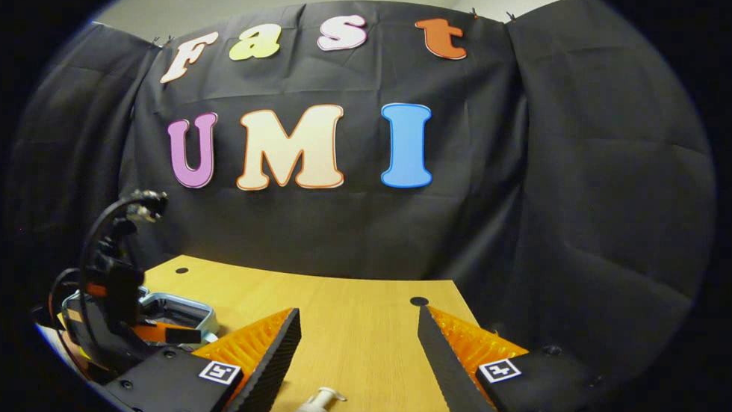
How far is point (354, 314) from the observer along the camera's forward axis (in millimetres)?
555

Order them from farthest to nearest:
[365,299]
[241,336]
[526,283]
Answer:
1. [526,283]
2. [365,299]
3. [241,336]

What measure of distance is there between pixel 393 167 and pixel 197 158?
2.402 feet

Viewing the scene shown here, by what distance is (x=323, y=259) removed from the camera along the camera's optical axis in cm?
81.2

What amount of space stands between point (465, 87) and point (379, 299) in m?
0.849

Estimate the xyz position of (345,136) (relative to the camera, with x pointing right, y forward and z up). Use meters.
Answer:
(-0.065, 0.747, 0.255)

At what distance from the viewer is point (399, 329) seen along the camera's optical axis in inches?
19.16

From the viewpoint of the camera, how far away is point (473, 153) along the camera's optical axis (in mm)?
739

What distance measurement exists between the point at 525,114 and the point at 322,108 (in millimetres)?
749

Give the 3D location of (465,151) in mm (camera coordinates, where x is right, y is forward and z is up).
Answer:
(335, 742, 209)

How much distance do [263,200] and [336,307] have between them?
0.468 meters

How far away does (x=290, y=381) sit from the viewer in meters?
0.304

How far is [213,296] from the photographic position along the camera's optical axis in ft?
1.862

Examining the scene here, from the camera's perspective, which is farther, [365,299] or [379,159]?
[379,159]

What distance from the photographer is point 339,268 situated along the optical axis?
0.819 m

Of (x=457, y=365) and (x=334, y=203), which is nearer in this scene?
(x=457, y=365)

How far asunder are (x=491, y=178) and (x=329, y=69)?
2.371 feet

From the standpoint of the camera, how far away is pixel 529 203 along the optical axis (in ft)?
2.402

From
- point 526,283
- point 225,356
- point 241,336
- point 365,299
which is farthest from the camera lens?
point 526,283

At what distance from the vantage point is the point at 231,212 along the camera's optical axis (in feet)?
2.552

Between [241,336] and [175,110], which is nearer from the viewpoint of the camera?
[241,336]

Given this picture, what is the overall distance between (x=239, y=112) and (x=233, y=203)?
0.381 meters

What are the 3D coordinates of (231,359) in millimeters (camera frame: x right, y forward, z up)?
(-60, 74, -78)
